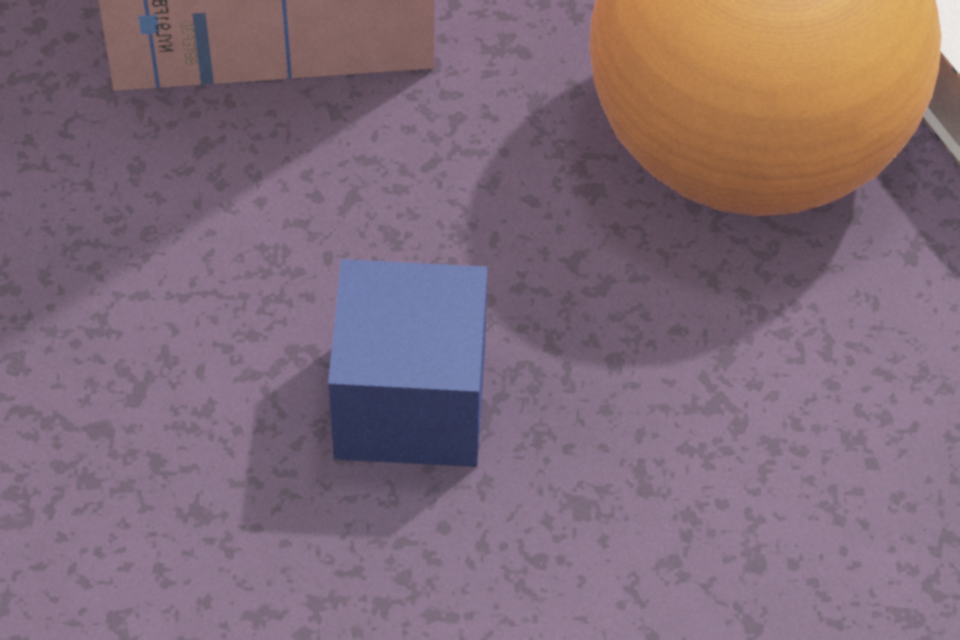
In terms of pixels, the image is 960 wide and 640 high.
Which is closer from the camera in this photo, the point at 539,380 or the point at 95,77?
the point at 539,380

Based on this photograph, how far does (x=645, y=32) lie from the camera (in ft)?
1.51

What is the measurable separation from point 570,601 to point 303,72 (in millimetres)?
124

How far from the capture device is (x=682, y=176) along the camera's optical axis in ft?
1.55

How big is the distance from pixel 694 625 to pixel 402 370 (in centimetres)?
6.7

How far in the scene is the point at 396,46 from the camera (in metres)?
0.51

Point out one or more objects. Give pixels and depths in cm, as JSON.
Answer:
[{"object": "block", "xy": [408, 363], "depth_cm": 44.9}]

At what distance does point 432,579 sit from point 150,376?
66 millimetres

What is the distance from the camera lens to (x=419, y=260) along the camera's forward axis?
49.2 centimetres

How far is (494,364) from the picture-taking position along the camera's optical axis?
479 millimetres

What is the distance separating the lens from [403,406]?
0.45 m

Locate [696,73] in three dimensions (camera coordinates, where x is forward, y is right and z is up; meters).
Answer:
(0.456, 0.038, 0.043)

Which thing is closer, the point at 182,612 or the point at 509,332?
the point at 182,612

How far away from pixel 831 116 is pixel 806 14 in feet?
0.06

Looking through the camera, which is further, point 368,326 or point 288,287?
point 288,287

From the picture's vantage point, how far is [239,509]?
46.2 centimetres

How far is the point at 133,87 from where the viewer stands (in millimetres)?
512

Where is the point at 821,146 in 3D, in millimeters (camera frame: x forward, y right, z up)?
(460, 60, 30)
